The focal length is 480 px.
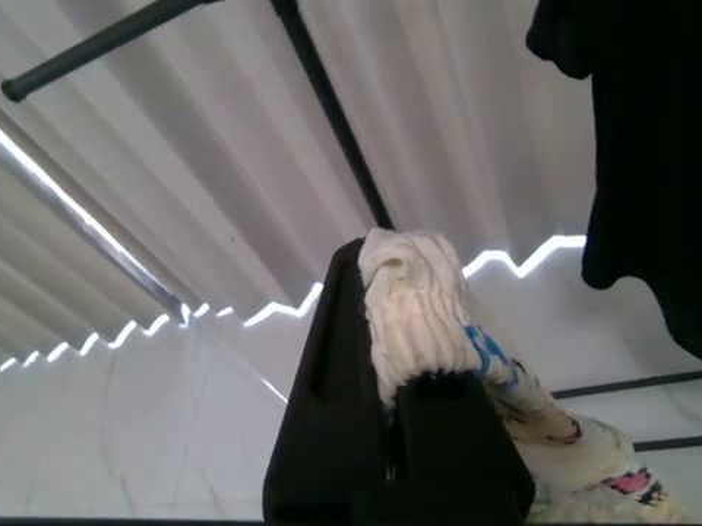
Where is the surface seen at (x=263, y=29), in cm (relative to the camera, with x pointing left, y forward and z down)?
(16.6, 89.3, -44.3)

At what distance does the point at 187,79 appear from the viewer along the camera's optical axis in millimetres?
958

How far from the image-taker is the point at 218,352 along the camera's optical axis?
5.213 ft

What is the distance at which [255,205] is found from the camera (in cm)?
122.2

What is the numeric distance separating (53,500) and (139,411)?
1.262 ft

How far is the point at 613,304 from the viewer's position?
4.015 feet

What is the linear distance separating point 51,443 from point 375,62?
168.3cm

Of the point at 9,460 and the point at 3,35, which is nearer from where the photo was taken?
the point at 3,35

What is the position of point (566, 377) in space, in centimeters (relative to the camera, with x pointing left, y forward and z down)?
(-51.6, 116.2, 27.7)

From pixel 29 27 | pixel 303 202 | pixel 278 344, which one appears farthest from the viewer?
pixel 278 344

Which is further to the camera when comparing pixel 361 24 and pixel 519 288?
pixel 519 288

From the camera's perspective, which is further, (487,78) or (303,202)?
(303,202)

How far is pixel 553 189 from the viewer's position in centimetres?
113.9

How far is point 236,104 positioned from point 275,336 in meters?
0.793

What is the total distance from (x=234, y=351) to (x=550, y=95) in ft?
3.865

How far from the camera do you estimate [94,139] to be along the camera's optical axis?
1.079 metres

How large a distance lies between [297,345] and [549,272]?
2.491 feet

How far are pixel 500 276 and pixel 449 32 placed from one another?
2.324 ft

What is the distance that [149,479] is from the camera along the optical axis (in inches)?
55.67

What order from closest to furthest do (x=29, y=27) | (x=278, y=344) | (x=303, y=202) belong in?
(x=29, y=27) → (x=303, y=202) → (x=278, y=344)

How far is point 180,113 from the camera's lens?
3.353 ft

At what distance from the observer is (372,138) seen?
1.085m

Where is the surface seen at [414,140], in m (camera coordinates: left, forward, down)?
(-0.140, 1.075, -0.273)
